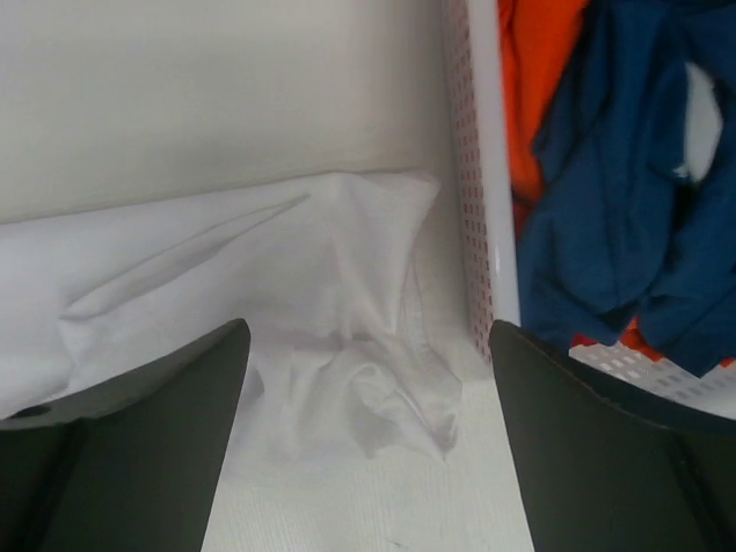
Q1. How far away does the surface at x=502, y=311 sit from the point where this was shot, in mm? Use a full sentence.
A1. The surface at x=502, y=311 sits 220 millimeters from the camera.

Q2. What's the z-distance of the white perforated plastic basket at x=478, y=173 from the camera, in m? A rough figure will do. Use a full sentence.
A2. The white perforated plastic basket at x=478, y=173 appears at a camera distance of 0.22 meters.

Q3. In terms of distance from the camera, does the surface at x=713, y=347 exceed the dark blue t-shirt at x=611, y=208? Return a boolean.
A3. True

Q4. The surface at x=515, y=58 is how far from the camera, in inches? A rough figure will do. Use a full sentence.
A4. The distance between the lens and the surface at x=515, y=58 is 8 inches.

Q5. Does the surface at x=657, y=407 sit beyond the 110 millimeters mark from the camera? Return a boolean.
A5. False

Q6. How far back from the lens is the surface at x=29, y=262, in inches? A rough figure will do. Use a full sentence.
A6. The distance between the lens and the surface at x=29, y=262 is 10 inches.

